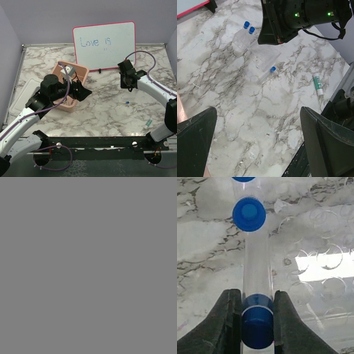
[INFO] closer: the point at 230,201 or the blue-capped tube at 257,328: the blue-capped tube at 257,328
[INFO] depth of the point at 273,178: 8 inches
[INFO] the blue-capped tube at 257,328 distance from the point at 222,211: 5 inches
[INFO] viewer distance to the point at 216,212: 9 inches
